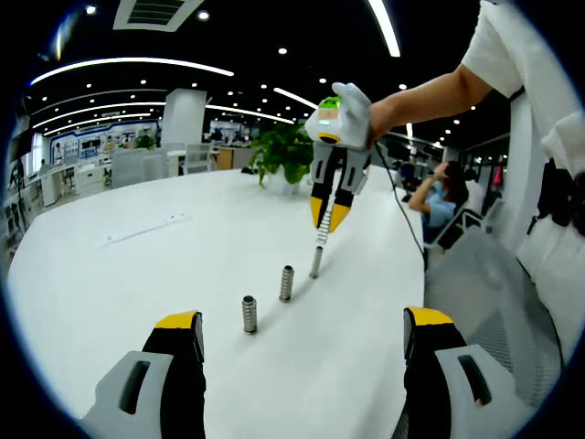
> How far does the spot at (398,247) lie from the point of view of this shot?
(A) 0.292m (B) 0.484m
B
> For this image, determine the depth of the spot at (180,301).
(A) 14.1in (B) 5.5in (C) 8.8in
C
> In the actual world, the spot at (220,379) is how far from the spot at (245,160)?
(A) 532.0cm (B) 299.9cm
A
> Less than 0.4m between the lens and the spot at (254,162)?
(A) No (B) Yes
A
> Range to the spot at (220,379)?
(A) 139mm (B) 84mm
A
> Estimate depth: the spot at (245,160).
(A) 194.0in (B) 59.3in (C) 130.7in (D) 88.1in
A
